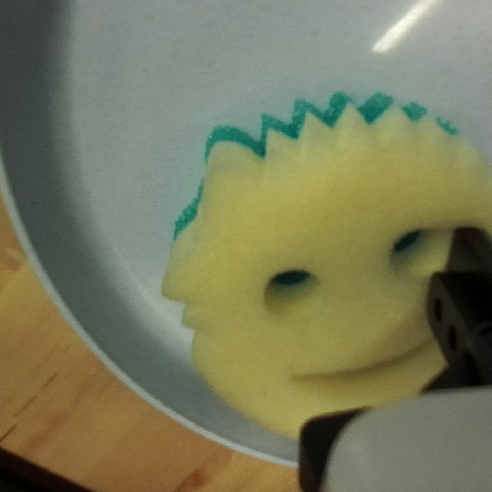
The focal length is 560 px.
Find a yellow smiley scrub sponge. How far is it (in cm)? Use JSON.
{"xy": [324, 215], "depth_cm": 14.1}
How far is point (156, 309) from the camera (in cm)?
19.0
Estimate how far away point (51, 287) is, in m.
0.161
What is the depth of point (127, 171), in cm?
16.8
